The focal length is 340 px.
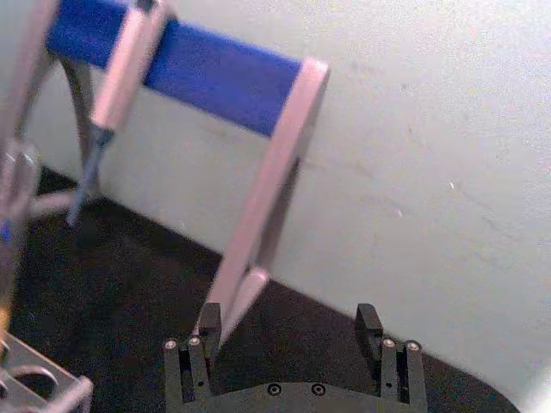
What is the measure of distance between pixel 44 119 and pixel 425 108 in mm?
545

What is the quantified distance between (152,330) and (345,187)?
10.26 inches

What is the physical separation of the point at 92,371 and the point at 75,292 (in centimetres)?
9.4

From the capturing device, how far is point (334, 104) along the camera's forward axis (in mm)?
385

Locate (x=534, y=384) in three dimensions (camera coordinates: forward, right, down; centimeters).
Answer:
(40.2, 31.1, 21.2)

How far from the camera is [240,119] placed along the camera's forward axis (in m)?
0.292

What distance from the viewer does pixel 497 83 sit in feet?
1.095

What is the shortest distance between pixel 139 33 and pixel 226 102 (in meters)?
0.090

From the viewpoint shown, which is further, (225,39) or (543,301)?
(543,301)

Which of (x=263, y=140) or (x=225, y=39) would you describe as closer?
(x=225, y=39)

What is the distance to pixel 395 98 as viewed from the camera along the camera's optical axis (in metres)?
0.364

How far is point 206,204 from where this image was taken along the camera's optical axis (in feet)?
1.559

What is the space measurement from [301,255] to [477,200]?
0.213m

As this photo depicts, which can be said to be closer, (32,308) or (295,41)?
(32,308)

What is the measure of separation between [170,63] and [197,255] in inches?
9.73

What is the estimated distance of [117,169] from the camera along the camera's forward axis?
50.4 centimetres

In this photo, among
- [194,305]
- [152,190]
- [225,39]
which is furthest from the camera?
[152,190]

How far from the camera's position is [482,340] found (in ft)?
1.331

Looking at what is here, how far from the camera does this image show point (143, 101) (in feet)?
1.521

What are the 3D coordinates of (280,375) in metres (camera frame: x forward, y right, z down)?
(0.320, 0.006, 0.160)

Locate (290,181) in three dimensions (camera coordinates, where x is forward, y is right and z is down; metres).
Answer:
(0.345, 0.017, -0.026)

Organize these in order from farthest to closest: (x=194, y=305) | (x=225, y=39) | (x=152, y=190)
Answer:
(x=152, y=190) → (x=194, y=305) → (x=225, y=39)

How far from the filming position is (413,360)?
5.02 inches
